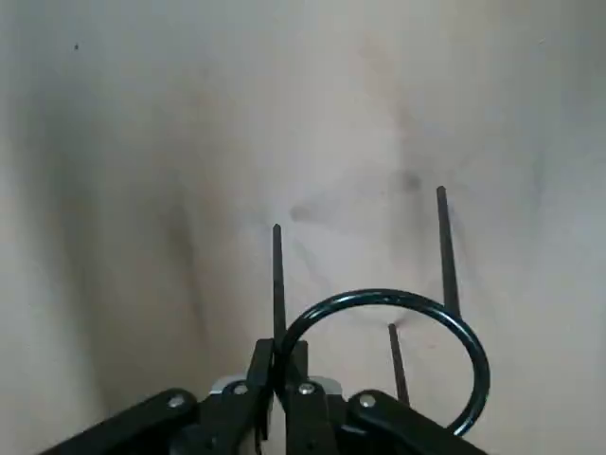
Prompt: which one is more distant the point at (593, 201) or the point at (388, 384)
Response: The point at (388, 384)

Prompt: which one is more distant the point at (391, 35) or the point at (262, 214)
Response: The point at (262, 214)

Prompt: which one is more distant the point at (95, 373) or the point at (221, 119)
Response: The point at (95, 373)

Prompt: How far away from the viewer does the point at (571, 39) sit (cm)?
Response: Approx. 21.8 cm

